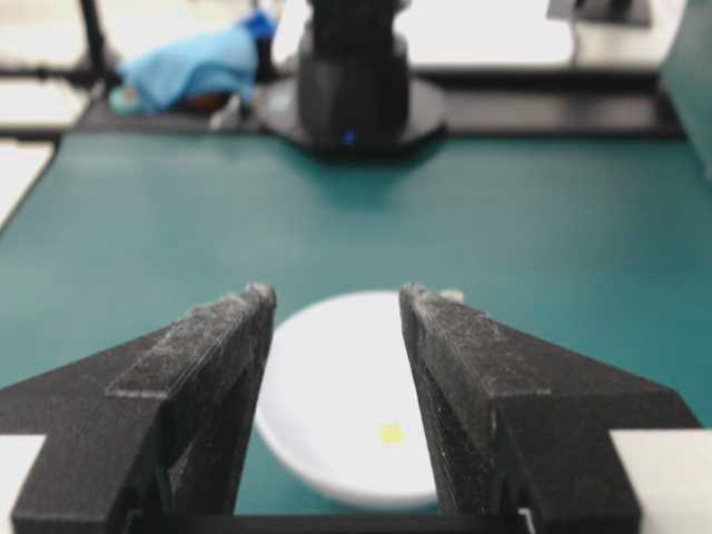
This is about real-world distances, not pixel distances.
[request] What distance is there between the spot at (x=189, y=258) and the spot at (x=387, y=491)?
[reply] Somewhere around 32.9 centimeters.
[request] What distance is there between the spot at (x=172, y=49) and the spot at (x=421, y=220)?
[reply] Somewhere around 37.1 centimeters.
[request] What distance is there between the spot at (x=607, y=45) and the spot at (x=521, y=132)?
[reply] Somewhere around 36.0 centimeters.
